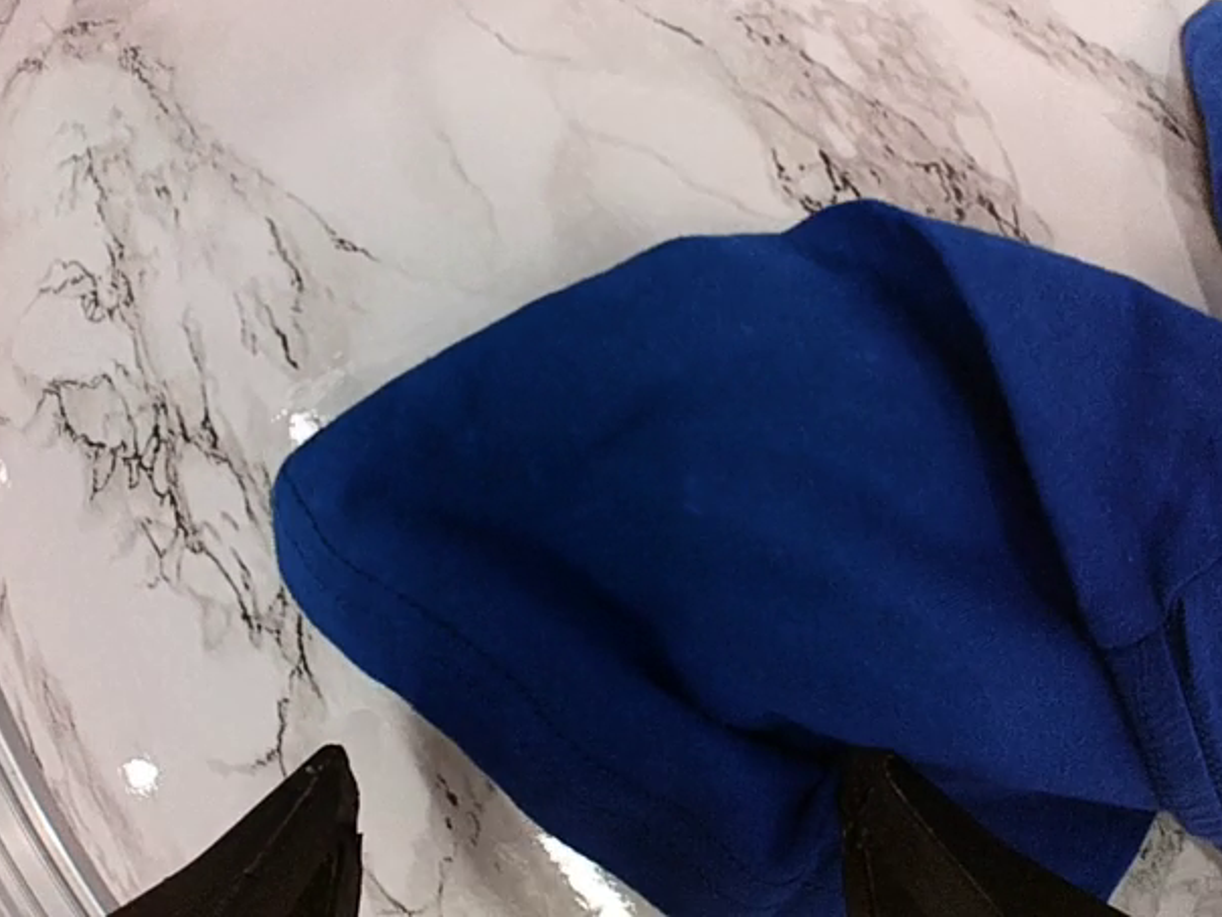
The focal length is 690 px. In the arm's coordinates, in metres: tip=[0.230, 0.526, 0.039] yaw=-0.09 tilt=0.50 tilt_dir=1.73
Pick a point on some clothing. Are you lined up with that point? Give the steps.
Clothing: at (873, 476)
Going straight down, the gripper lands at: (597, 784)
Offset right in the image ≈ 0.039 m
Offset up in the image ≈ 0.045 m
Image right, in the arm's axes = (cos(yaw), sin(yaw)) = (cos(-0.09), sin(-0.09)) = (0.996, -0.090)
Image up, in the arm's axes = (-sin(yaw), cos(yaw)) = (0.090, 0.996)
Move = offset right × image right + offset up × image up = 0.039 × (0.996, -0.090) + 0.045 × (0.090, 0.996) = (0.043, 0.041) m
New position = tip + move = (0.230, 0.526) + (0.043, 0.041) = (0.273, 0.567) m
Length of the move = √(0.043² + 0.041²) = 0.059 m
Lined up (within 0.02 m)? 0.059 ≥ 0.02, so no
